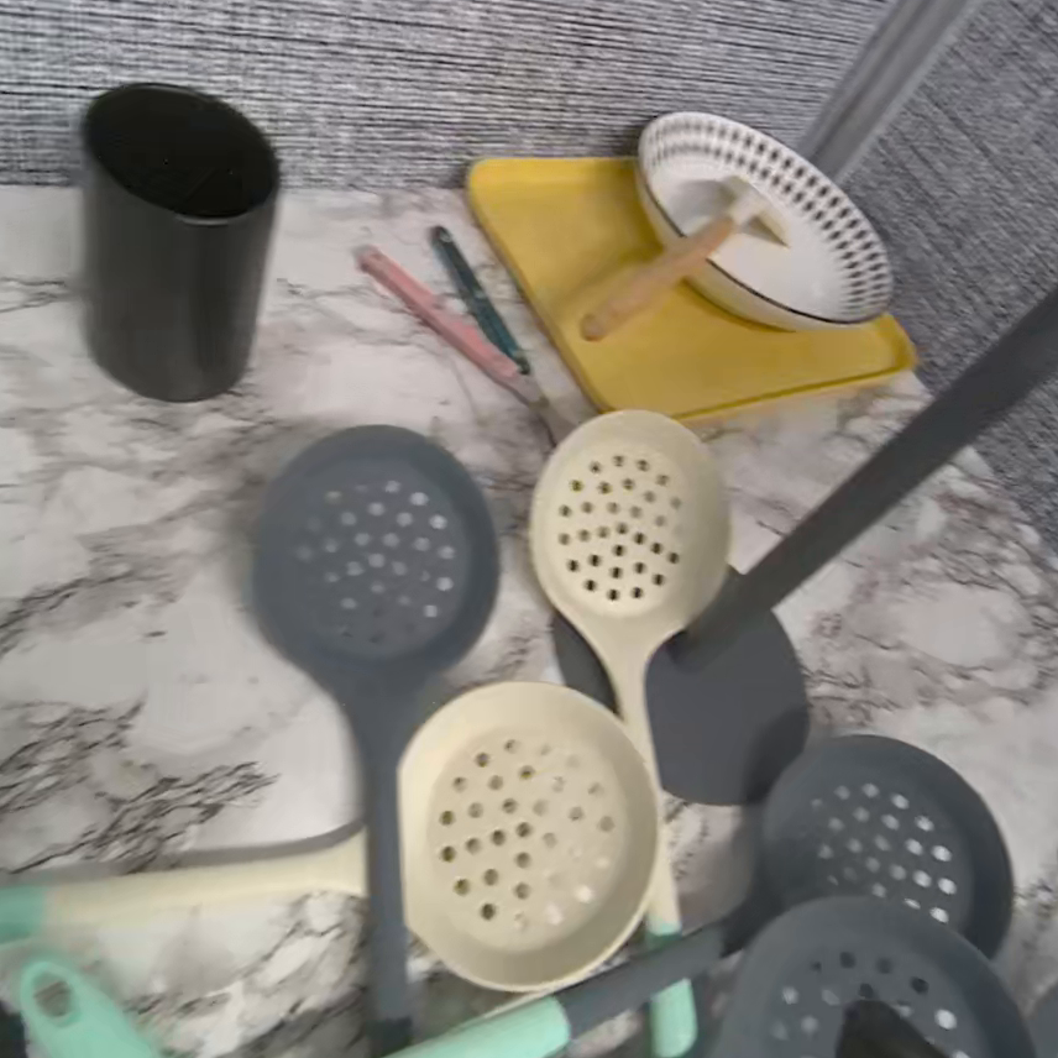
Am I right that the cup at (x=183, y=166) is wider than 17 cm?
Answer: no
